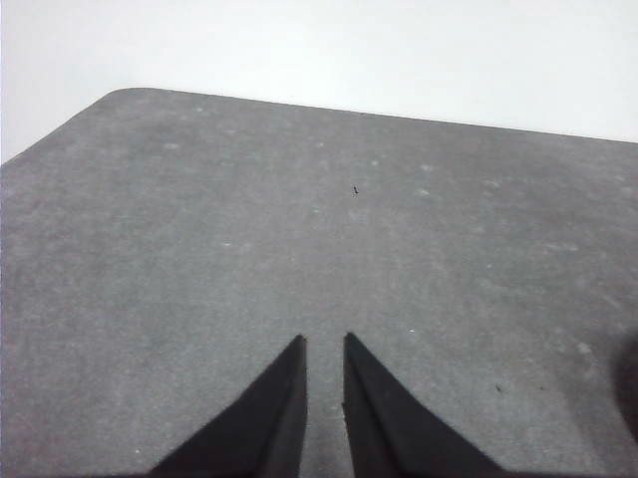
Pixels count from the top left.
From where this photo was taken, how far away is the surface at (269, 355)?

0.276m

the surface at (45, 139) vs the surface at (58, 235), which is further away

The surface at (45, 139)

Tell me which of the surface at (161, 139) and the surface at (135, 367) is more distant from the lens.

The surface at (161, 139)

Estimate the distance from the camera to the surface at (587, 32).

0.640m

